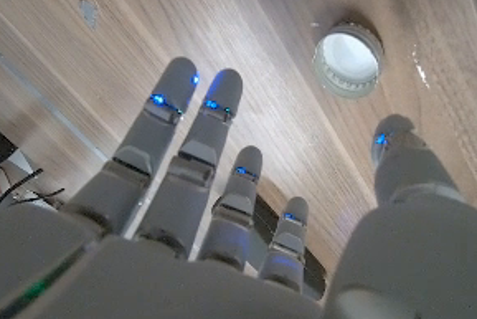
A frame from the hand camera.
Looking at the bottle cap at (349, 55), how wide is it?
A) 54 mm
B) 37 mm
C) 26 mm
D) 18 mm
B)
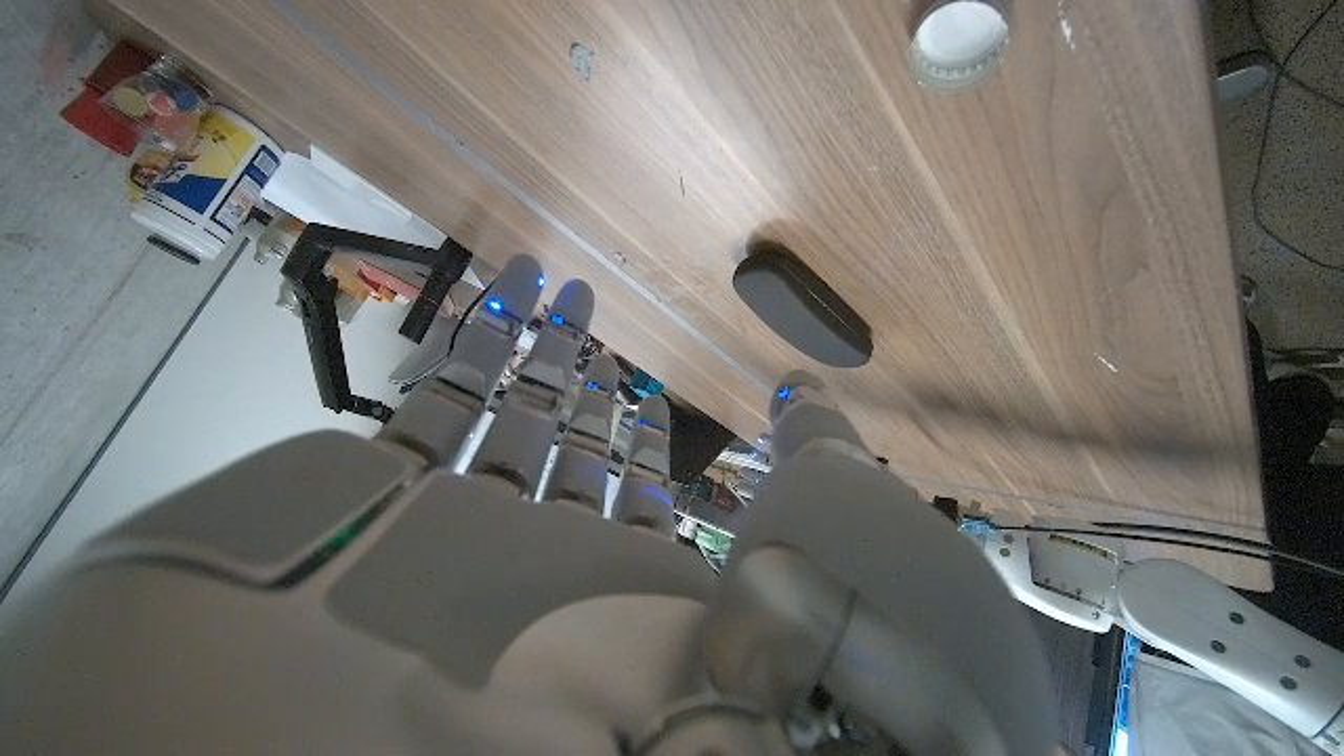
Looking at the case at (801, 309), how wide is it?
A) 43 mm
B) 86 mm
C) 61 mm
C)
